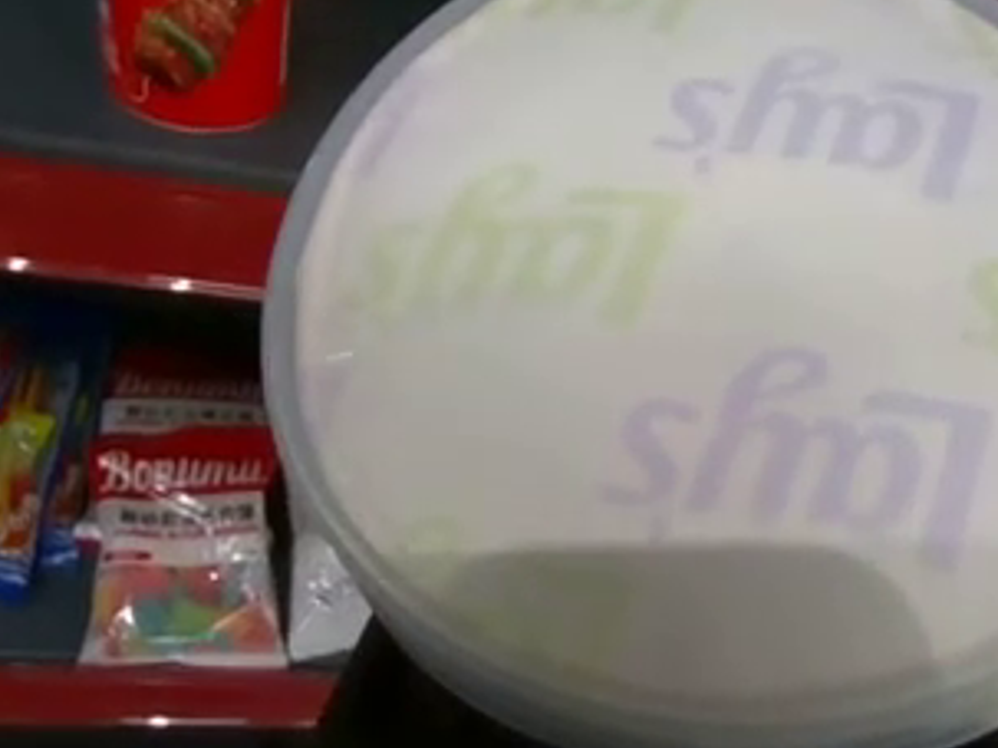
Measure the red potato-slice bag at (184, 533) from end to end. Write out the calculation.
Physical span ≈ 16.5 cm
Opposite edges: (184, 430), (184, 663)
Span in the image = 663 - 430 = 233 px
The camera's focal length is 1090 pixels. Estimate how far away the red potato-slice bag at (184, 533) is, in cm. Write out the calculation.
Distance = focal length · physical span / span in the image = 1090 · 16.5 / 233 = 77.2 cm
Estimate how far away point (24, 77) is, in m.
0.40
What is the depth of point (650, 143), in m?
0.08
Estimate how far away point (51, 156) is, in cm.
38.2
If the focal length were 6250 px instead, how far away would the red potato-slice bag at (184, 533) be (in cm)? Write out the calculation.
Distance = focal length · physical span / span in the image = 6250 · 16.5 / 233 = 442.6 cm
